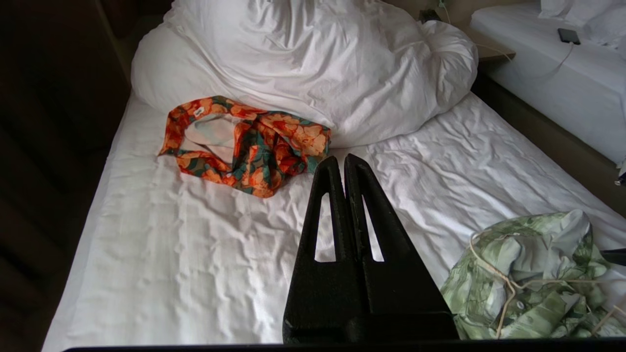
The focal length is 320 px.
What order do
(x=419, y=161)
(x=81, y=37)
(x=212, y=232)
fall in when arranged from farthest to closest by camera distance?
(x=81, y=37) → (x=419, y=161) → (x=212, y=232)

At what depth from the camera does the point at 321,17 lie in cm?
77.0

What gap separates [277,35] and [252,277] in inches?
22.06

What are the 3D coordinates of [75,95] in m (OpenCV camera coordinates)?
(-1.171, -0.422, 1.547)

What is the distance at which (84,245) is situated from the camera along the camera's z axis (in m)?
0.66

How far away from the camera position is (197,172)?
30.86 inches

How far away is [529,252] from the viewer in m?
0.56

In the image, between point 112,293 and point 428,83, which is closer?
point 112,293

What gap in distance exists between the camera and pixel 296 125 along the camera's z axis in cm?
78.5

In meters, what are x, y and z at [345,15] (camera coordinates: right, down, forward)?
(0.081, -0.409, 0.775)

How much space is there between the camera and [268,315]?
0.55m

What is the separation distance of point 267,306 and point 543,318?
43.5cm

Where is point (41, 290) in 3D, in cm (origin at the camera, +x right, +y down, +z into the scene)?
(-101.1, 41.0, 117.0)

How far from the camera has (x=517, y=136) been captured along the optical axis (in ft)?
2.92

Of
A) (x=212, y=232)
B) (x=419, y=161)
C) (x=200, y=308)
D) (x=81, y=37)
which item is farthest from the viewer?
(x=81, y=37)

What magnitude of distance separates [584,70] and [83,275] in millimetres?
1749

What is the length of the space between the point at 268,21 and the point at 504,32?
136.9 centimetres

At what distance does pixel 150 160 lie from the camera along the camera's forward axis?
840mm

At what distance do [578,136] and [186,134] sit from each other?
1.53 m

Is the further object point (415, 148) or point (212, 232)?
point (415, 148)

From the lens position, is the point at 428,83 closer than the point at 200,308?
No

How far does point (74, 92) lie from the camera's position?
153.7 cm

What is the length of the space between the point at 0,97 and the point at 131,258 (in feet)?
3.75
